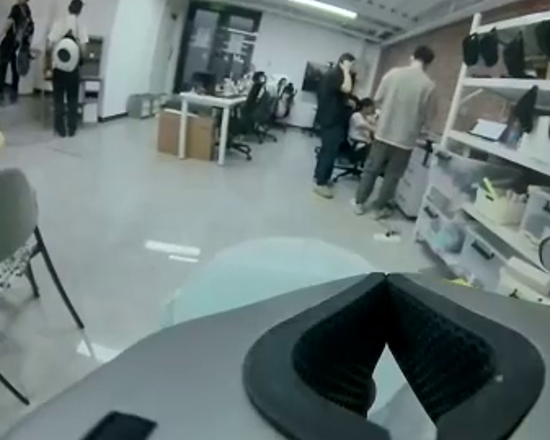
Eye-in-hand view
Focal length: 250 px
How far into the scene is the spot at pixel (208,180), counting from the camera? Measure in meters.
Looks like 2.617 m.

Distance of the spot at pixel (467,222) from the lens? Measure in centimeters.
It's roughly 128.3 cm from the lens.

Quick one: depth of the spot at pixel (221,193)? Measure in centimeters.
Maybe 240.1 cm.

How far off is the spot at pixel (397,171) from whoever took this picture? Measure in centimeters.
Close to 202.9 cm.

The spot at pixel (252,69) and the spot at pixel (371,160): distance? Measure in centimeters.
Roughly 392.7 cm in a straight line.

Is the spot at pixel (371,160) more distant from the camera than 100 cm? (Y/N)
Y

